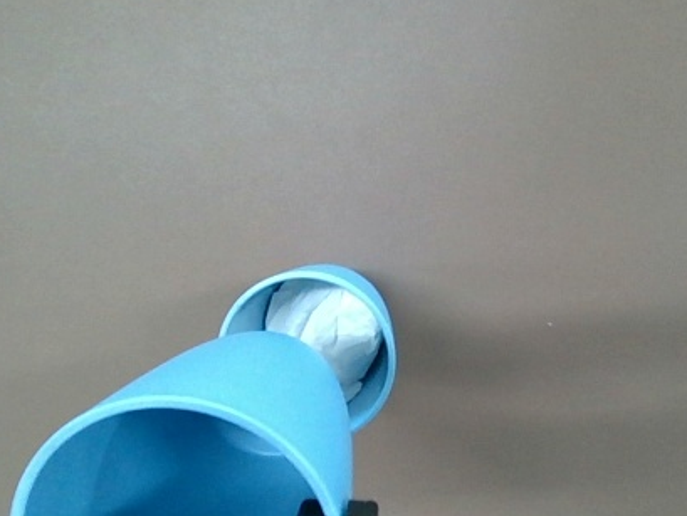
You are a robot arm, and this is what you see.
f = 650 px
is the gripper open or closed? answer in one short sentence it looks mostly closed, with the rim of the nearer blue cup at its dark fingertips.
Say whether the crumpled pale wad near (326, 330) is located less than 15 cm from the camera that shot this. nope
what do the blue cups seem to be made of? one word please plastic
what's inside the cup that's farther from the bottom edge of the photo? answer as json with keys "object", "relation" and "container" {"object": "crumpled white wad", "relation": "in", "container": "blue cup"}
